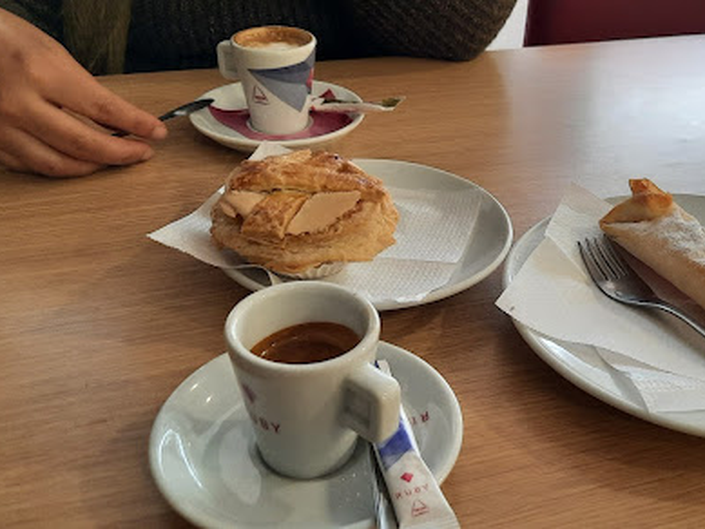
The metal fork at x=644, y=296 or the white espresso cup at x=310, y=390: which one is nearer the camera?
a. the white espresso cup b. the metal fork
a. the white espresso cup

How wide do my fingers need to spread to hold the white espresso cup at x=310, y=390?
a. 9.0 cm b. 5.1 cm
b. 5.1 cm

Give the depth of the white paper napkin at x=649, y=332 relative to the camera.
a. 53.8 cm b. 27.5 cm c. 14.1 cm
a. 53.8 cm

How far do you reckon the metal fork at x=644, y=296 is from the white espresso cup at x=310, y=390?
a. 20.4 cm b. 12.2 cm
a. 20.4 cm

